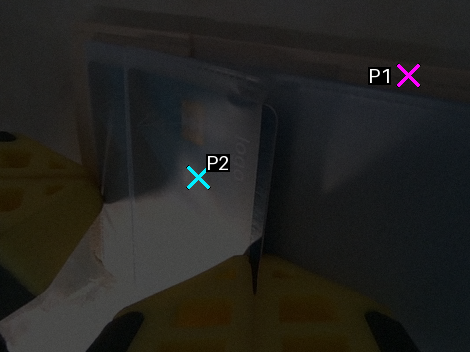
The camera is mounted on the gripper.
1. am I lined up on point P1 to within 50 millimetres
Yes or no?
no
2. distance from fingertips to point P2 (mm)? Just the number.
33
